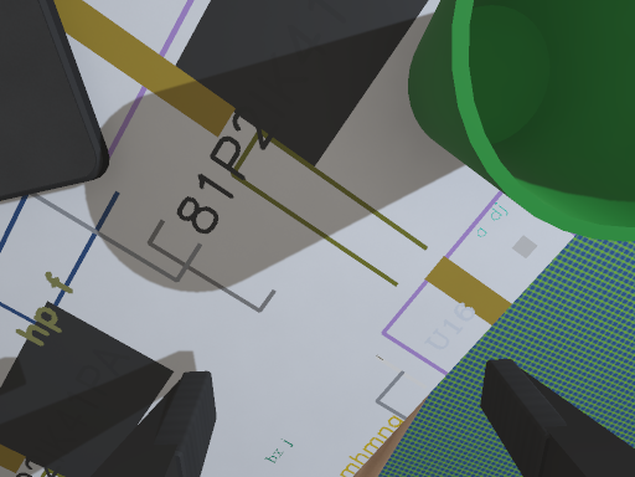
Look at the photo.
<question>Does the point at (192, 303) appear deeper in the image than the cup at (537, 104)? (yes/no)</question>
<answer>Yes</answer>
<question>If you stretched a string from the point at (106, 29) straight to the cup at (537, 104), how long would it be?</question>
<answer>16.5 cm</answer>
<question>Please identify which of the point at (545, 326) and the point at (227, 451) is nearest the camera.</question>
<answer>The point at (227, 451)</answer>
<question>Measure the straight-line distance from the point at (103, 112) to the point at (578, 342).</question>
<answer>134.2 cm</answer>
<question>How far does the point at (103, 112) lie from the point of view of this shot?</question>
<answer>14.9 cm</answer>
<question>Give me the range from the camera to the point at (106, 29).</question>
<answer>14.1 cm</answer>
